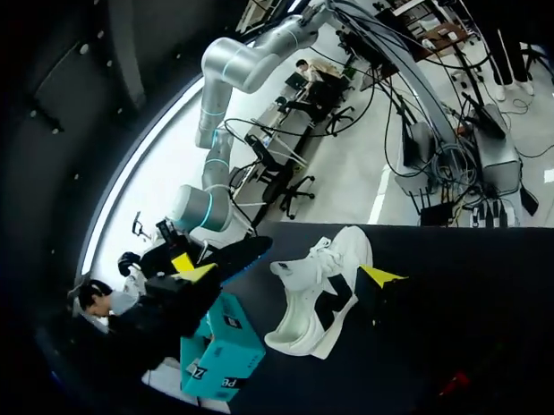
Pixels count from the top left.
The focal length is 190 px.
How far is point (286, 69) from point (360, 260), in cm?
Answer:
roughly 469.1cm
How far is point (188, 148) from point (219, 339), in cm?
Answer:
roughly 321.0cm
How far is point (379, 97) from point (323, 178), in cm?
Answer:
roughly 155.2cm
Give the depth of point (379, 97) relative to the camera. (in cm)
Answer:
I'd say 215.0cm.
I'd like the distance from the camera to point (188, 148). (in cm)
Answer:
Close to 291.2cm.
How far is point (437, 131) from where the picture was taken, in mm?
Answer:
That's 621mm.
